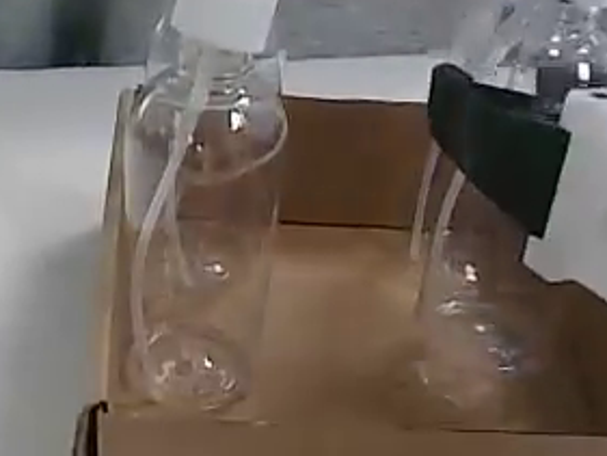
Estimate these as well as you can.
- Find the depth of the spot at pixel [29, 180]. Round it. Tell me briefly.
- Measured from the camera, the spot at pixel [29, 180] is 44cm away.
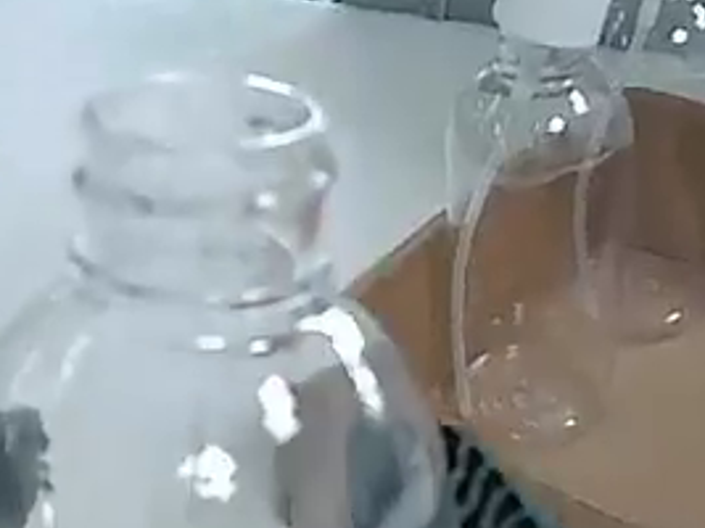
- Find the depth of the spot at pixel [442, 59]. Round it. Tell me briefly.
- Measured from the camera, the spot at pixel [442, 59] is 52cm away.
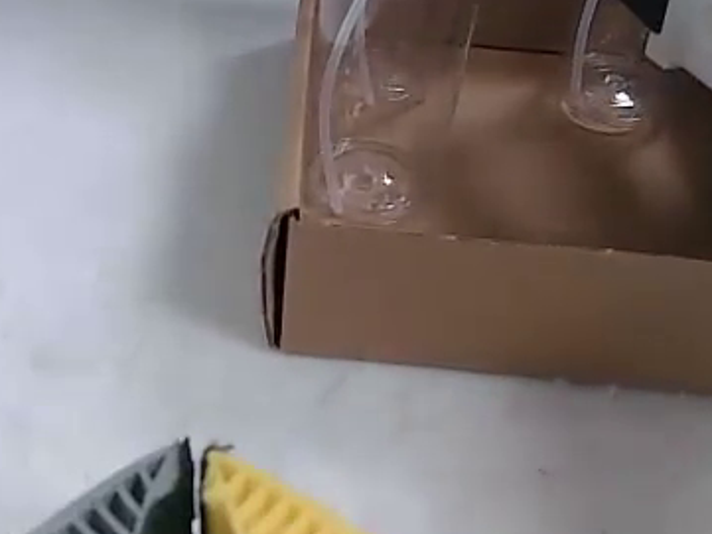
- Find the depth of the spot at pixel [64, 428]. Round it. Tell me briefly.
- Measured from the camera, the spot at pixel [64, 428] is 26cm away.
